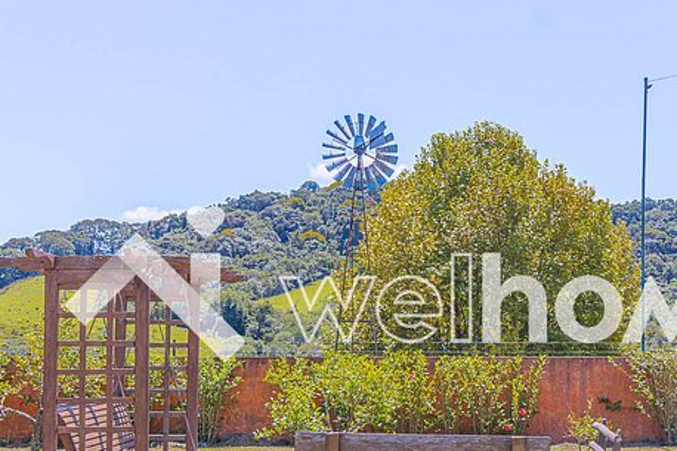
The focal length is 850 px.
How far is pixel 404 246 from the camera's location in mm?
22408

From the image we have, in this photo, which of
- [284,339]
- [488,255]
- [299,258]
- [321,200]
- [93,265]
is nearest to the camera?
[93,265]

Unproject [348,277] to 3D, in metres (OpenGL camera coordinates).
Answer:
(0.23, -1.17, -19.24)

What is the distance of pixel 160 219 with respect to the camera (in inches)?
1531

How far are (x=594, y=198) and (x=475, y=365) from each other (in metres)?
11.3

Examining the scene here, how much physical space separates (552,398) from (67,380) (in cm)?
781

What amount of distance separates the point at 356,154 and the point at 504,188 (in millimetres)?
5604

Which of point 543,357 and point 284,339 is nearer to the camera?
point 543,357

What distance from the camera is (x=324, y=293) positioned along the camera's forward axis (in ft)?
102

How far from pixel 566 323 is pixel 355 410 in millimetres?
11421

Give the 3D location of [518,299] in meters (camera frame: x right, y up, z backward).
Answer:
(4.69, -1.92, -21.76)

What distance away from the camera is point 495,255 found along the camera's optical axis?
2102cm

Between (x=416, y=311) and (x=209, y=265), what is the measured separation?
49.0 feet

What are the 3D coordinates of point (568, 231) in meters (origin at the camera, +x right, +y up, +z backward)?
(6.09, -0.14, -22.06)

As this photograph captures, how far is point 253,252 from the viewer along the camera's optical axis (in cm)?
3897

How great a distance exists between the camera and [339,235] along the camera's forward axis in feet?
124

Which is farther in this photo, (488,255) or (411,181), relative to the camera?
(411,181)

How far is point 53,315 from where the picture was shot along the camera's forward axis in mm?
6681

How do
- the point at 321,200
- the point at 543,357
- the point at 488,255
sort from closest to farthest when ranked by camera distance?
the point at 543,357
the point at 488,255
the point at 321,200

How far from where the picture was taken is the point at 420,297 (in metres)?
21.8

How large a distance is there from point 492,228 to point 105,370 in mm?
15886

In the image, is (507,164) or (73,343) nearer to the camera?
(73,343)

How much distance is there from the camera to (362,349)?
16827 millimetres
